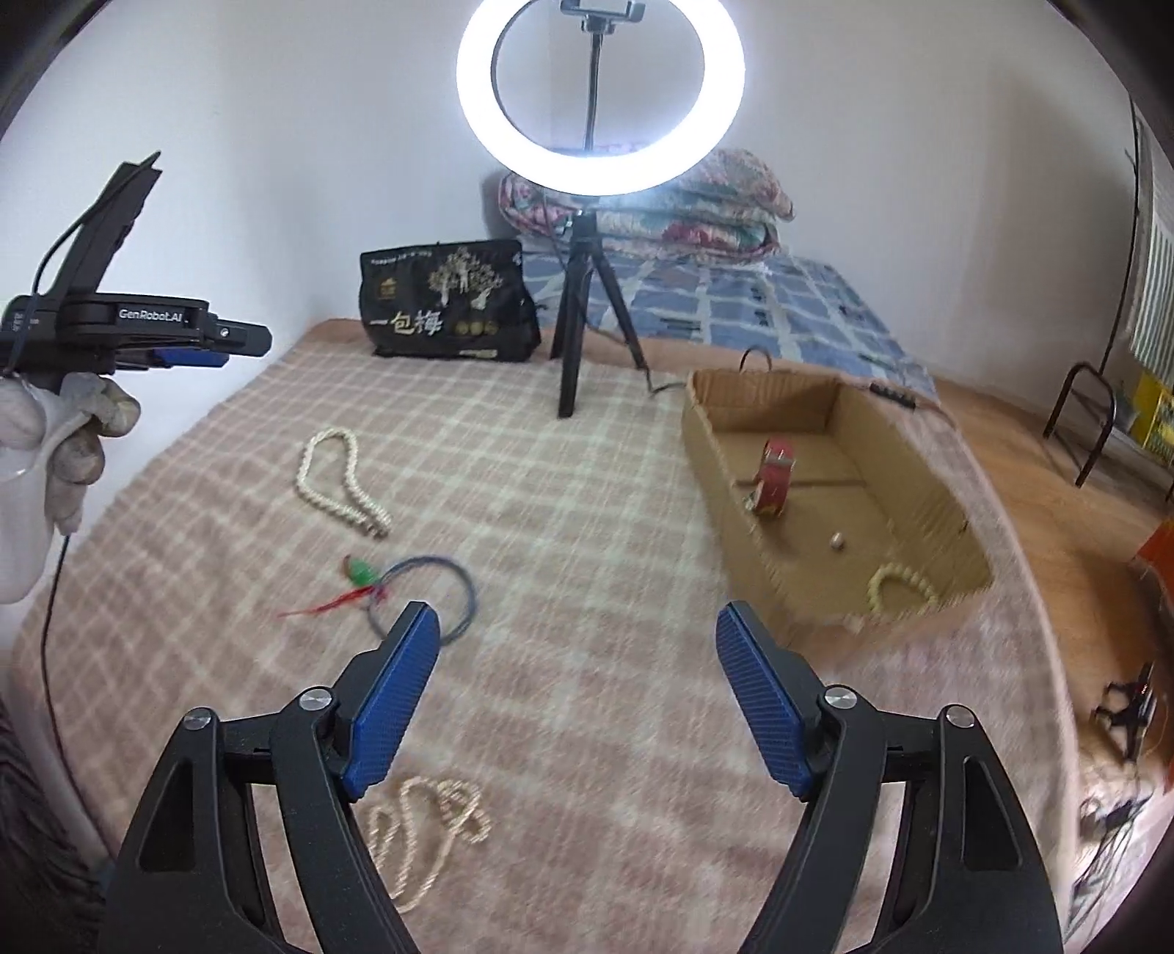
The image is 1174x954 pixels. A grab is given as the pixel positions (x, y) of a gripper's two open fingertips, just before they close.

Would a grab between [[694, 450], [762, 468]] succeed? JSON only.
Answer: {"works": false, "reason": "finger_hits_object"}

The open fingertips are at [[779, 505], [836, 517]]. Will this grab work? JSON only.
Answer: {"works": false, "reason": "finger_hits_object"}

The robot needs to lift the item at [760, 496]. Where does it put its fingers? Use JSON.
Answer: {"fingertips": [[739, 482], [797, 498]]}

